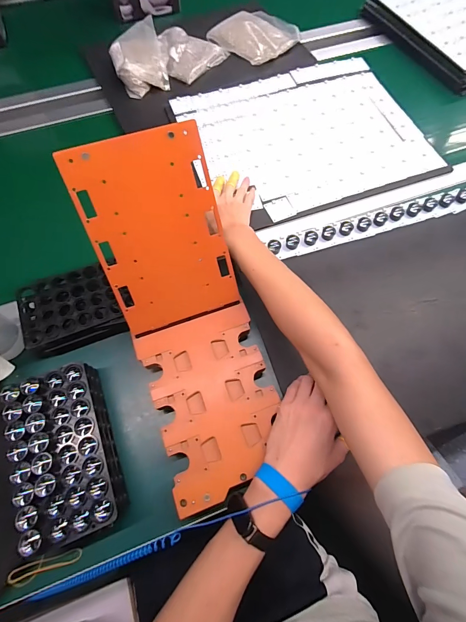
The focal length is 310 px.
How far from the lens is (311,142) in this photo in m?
0.626

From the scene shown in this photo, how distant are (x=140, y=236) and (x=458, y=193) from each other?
22.41 inches

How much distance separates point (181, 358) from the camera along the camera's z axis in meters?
0.436

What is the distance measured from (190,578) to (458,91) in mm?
1013

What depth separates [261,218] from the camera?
0.560 metres

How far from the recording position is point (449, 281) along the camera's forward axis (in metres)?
0.495

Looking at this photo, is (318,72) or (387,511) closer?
(387,511)

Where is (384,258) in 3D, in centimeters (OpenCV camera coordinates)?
(25.3, -8.7, 52.0)

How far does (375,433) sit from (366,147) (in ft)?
1.902

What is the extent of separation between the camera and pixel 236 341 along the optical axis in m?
0.446

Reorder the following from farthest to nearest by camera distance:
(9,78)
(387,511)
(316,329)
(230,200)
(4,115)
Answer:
1. (9,78)
2. (4,115)
3. (230,200)
4. (316,329)
5. (387,511)

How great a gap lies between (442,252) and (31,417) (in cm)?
65.1

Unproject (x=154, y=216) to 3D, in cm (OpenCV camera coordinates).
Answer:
(-9.7, -11.7, 38.4)

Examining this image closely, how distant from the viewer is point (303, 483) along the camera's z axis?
343 millimetres

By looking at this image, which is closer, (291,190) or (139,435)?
(139,435)

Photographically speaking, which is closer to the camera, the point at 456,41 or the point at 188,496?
the point at 188,496

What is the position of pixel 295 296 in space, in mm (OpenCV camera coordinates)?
(77, -18, 381)

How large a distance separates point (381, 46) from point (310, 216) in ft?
1.695

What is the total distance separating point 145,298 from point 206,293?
0.273 feet

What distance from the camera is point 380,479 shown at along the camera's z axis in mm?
282

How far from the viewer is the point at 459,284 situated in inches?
19.33

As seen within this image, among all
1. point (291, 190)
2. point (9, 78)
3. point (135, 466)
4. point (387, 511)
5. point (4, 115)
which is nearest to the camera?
point (387, 511)

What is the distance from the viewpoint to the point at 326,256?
53.3 cm
